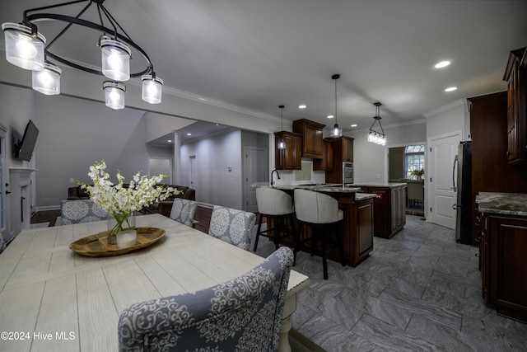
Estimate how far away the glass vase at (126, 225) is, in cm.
132.4
